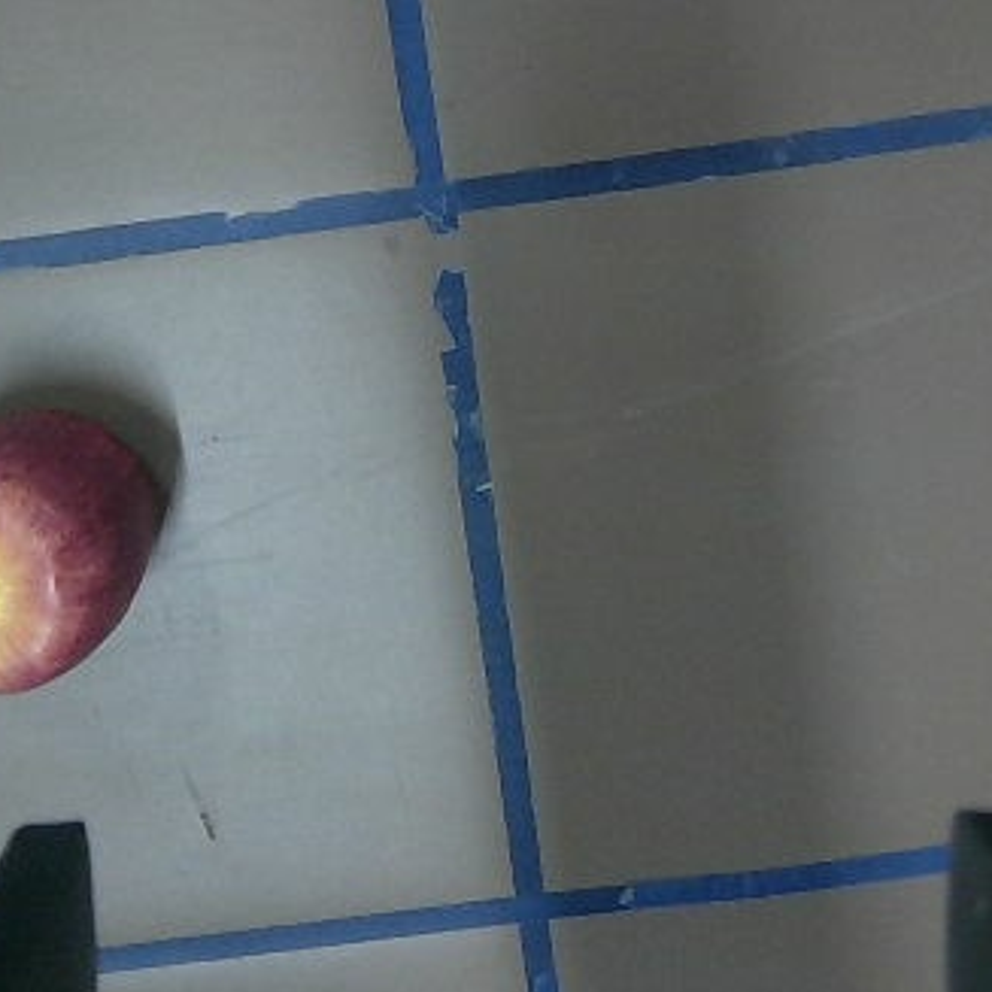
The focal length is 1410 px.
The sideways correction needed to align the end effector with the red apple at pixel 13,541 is 12 centimetres to the left.
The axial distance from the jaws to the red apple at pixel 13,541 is 21 centimetres.
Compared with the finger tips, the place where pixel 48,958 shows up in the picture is lower.
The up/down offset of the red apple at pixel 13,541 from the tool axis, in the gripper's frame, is 2 centimetres down.
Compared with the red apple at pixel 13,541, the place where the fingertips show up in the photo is lower.
